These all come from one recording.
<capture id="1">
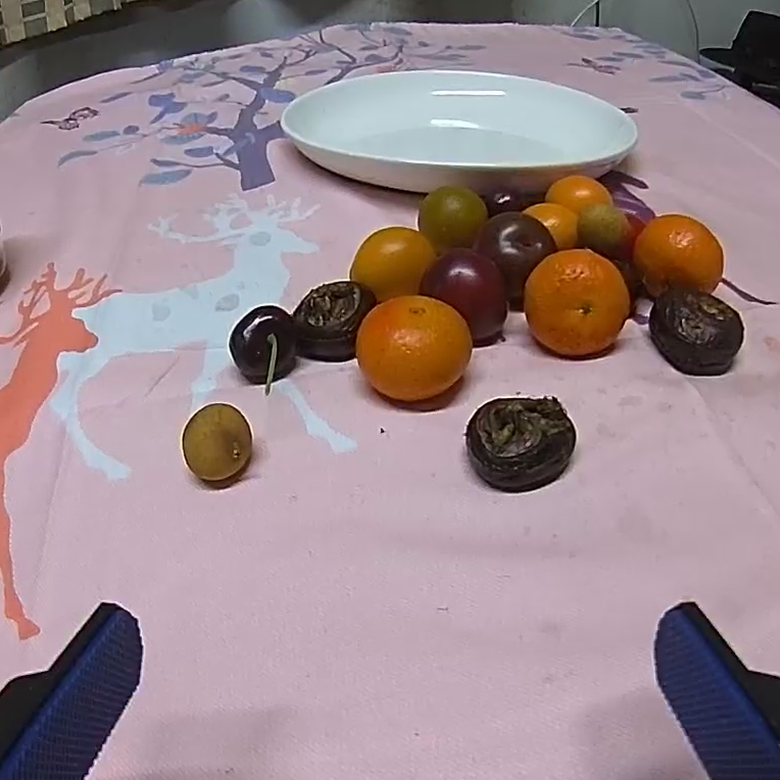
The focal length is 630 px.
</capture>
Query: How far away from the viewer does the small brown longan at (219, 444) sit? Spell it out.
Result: Twenty-one centimetres
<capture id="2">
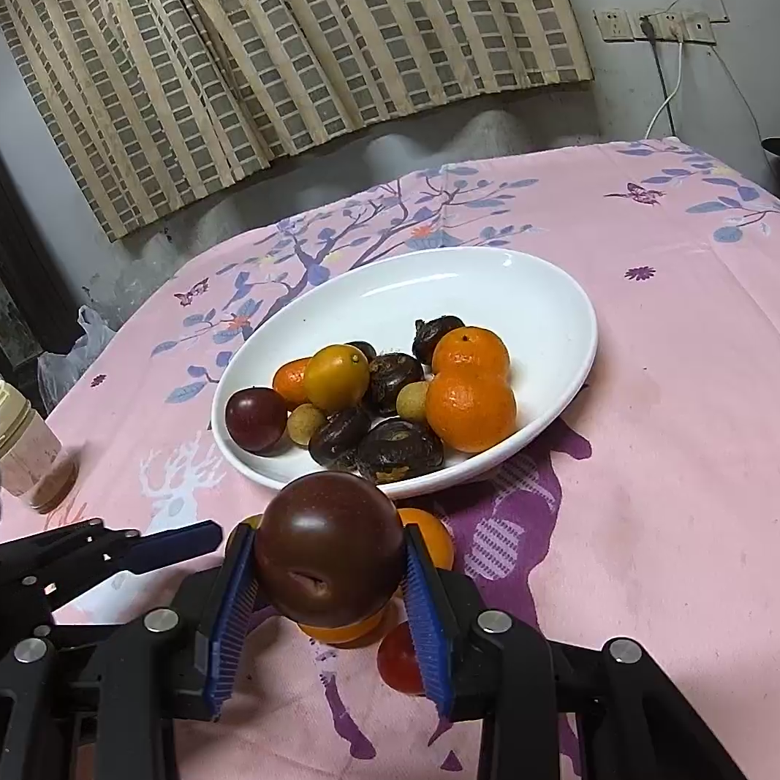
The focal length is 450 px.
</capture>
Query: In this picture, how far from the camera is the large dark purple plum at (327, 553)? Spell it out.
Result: Ten centimetres
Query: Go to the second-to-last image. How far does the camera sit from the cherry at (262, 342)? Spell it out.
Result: Twenty-four centimetres
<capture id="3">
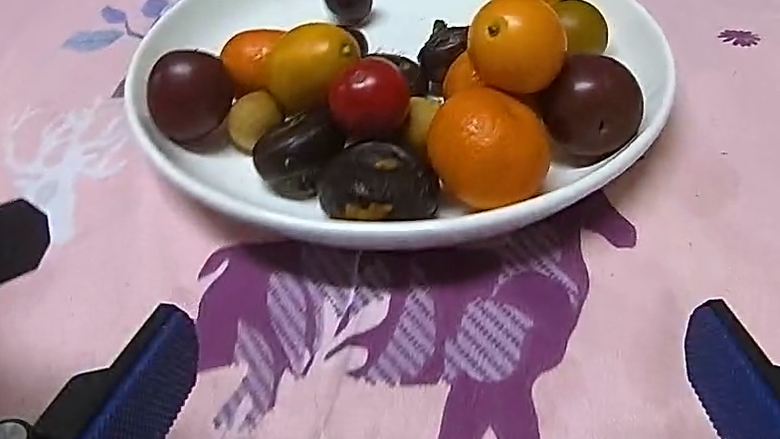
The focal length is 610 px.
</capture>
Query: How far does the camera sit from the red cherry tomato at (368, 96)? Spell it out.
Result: Twenty-two centimetres
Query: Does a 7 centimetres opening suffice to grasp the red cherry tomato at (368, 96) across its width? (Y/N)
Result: Y
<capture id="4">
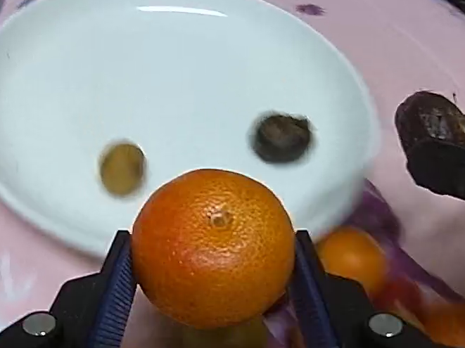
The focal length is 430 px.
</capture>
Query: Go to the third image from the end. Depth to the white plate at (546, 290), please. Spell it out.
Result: Twenty-seven centimetres
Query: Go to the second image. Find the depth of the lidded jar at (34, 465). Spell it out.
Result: Thirty-five centimetres
